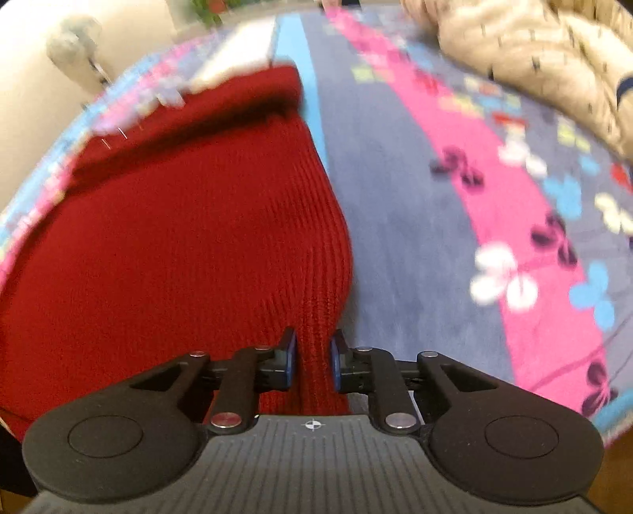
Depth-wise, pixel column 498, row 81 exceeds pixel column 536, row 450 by 38.7 cm.
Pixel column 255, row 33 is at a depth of 92.6 cm.
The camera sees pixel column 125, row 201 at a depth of 31.6 cm.
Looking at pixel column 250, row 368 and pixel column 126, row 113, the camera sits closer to pixel column 250, row 368.
